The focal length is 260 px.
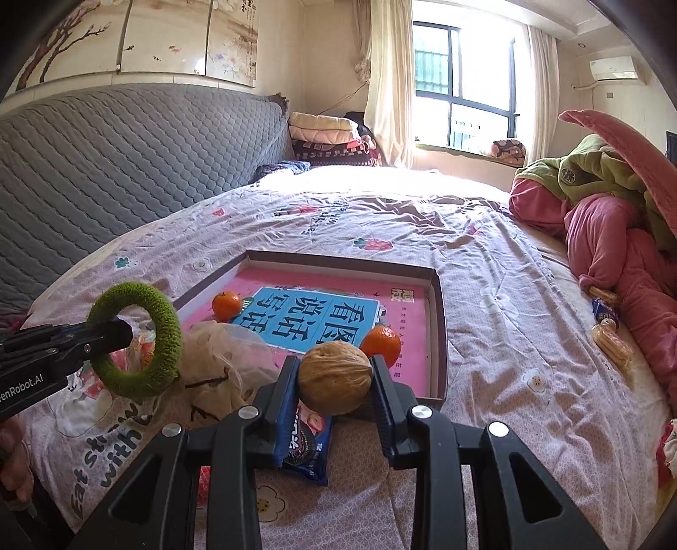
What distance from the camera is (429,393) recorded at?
0.20 metres

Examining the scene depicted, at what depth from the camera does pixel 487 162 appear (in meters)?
2.18

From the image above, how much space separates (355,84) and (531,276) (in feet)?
8.93

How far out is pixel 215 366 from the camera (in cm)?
15.1

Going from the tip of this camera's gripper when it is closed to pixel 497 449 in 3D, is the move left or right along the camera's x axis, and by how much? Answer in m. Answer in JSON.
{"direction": "right", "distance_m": 0.044}

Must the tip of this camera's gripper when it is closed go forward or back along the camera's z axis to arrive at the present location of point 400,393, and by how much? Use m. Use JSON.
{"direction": "back", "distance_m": 0.043}

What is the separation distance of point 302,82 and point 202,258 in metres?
2.70

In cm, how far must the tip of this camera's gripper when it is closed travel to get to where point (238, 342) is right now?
7.2

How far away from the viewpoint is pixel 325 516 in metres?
0.12

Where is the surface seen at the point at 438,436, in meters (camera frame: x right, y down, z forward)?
(0.029, 0.040, 0.062)

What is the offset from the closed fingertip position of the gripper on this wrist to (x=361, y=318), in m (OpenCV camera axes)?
(0.028, -0.011, 0.168)

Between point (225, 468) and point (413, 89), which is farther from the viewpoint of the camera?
point (413, 89)

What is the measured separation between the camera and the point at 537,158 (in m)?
1.83

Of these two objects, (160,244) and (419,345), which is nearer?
(419,345)

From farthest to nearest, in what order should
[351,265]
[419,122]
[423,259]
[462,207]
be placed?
[419,122] > [462,207] > [423,259] > [351,265]

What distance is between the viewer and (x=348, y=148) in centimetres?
170.0

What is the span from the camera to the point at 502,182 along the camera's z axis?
2.23 m

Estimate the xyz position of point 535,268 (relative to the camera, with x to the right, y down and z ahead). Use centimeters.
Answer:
(36.4, -5.1, 36.9)

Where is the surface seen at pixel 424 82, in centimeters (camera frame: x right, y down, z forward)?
(113.7, -276.4, 235.7)

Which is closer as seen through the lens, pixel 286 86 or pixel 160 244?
pixel 160 244

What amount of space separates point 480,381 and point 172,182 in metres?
1.05

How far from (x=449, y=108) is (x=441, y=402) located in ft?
12.04

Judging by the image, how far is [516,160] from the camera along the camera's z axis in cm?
203.6

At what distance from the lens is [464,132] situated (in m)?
2.60

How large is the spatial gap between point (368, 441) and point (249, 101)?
167.5 cm

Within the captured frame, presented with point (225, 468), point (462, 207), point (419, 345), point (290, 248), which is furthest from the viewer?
point (462, 207)

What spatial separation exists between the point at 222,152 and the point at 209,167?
12.9cm
